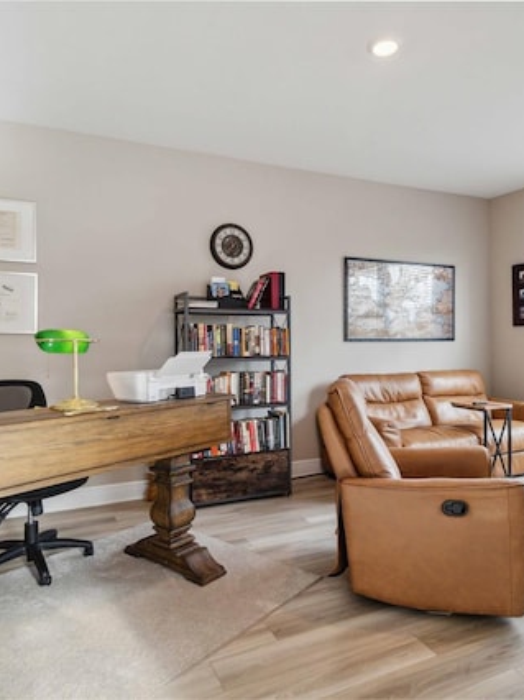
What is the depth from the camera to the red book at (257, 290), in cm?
396.7
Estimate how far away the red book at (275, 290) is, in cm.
403.1
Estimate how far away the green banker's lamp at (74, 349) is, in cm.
209.8
